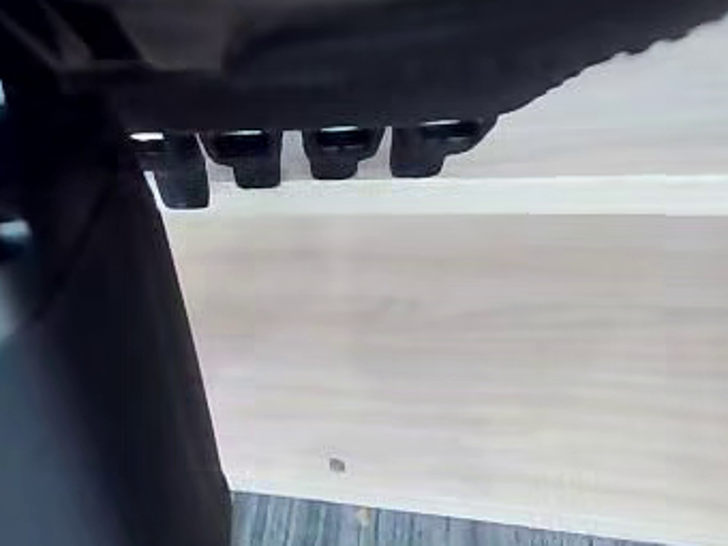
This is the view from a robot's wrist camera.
(1) Give the 3D distance separating pixel 97,375 and pixel 283,534.
[1] 0.893 m
[2] 0.375 m
[3] 0.579 m
Solution: [3]
(2) in the picture how much farther away pixel 283,534 is than pixel 97,375
[1] 0.527 m
[2] 0.951 m
Solution: [1]
(3) Distance, pixel 523,369 to pixel 178,305?
[1] 0.180 m
[2] 0.489 m
[3] 0.297 m
[4] 0.806 m
Solution: [2]
(4) Pixel 459,138 — depth?
[1] 0.117 m
[2] 0.056 m
Solution: [1]
